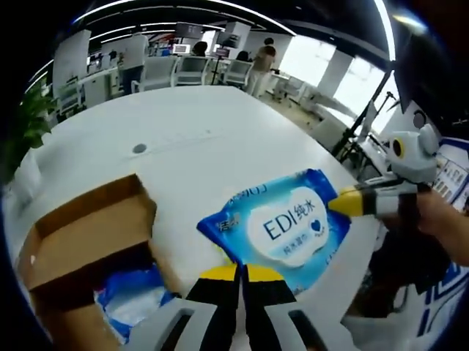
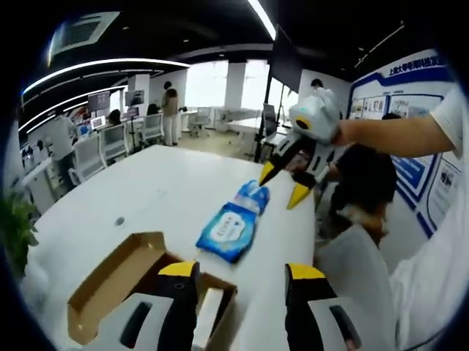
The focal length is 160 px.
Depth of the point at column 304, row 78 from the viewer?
10.7 ft.
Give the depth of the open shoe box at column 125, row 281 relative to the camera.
0.7 ft.
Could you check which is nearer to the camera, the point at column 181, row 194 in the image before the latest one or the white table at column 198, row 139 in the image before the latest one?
The point at column 181, row 194 in the image before the latest one.
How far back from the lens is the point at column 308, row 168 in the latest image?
0.8 ft.
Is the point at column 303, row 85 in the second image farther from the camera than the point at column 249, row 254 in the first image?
Yes.
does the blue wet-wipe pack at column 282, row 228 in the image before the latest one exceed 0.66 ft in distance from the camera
No.
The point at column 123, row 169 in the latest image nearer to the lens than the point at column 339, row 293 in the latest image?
No.
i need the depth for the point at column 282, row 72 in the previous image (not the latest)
11.9 ft.
